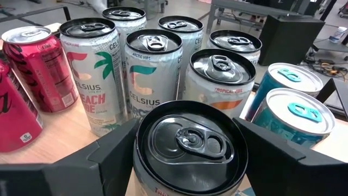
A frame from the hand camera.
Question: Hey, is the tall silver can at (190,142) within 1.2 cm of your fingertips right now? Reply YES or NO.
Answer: NO.

